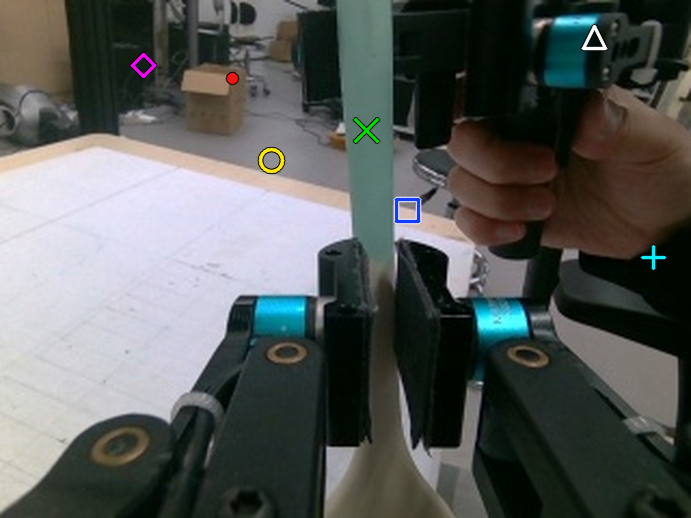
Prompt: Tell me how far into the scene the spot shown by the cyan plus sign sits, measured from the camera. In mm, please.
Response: 232

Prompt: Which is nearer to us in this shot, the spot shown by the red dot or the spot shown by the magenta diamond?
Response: spot shown by the red dot

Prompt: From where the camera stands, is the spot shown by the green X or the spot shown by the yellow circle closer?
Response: spot shown by the green X

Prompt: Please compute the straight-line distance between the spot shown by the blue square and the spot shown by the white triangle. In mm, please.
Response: 463

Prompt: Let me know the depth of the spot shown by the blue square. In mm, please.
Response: 594

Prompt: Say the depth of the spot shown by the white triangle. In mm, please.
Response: 131

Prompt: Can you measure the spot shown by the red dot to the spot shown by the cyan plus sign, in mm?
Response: 2927

